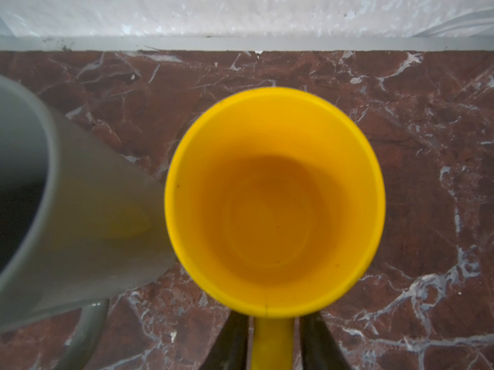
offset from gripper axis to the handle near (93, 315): left 0.102m / down 0.029m
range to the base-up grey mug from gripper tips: 0.075m
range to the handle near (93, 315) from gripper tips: 0.107m
